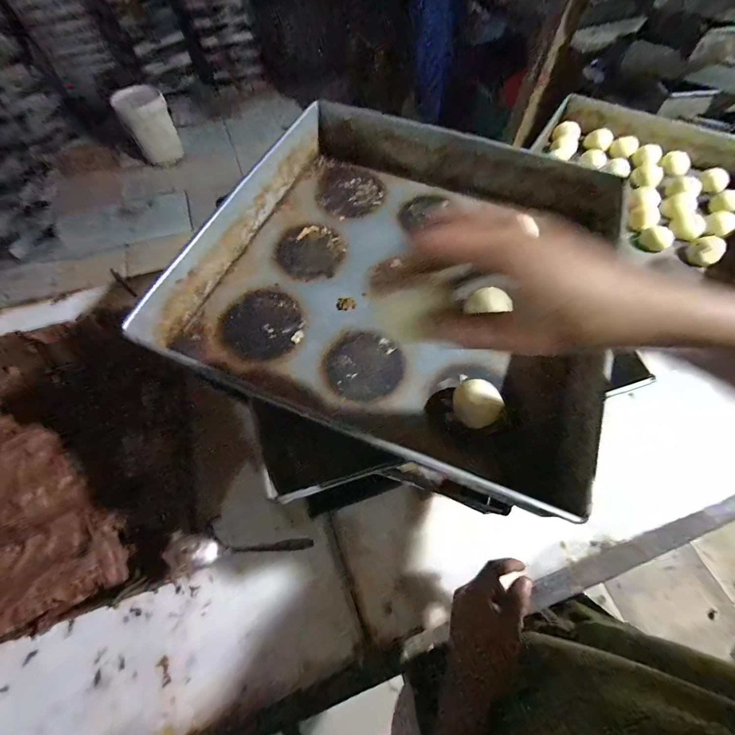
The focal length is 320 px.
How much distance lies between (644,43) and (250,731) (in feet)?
7.021

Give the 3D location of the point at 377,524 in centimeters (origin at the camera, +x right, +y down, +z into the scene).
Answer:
(1.4, 22.2, 45.5)

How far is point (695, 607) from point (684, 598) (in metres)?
0.046

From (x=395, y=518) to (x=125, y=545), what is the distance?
1.193 feet

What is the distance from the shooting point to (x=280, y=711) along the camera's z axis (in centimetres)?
38.3

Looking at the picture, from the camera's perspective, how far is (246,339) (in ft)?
1.140

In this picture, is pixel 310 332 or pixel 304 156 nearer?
pixel 310 332

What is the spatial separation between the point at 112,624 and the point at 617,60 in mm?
2241

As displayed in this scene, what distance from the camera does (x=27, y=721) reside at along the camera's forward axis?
14.93 inches

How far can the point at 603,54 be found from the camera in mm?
1347

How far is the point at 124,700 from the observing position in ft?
1.259

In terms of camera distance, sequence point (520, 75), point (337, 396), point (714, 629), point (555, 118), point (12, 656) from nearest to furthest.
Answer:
point (337, 396), point (12, 656), point (555, 118), point (714, 629), point (520, 75)

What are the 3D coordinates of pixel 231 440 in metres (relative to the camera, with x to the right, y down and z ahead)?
(-0.209, 0.111, 0.493)

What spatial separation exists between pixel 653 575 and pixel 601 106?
1644mm

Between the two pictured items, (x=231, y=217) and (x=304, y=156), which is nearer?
(x=231, y=217)

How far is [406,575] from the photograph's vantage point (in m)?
0.431

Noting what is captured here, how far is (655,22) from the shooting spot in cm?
110.9

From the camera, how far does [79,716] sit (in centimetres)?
38.1

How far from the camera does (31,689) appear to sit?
0.390 meters

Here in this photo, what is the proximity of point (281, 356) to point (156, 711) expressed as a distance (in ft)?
1.448

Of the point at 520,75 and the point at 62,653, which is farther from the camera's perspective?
the point at 520,75

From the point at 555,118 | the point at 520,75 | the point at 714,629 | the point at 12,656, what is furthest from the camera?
the point at 520,75

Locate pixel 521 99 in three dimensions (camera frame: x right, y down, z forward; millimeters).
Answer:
(735, -1280, 1542)
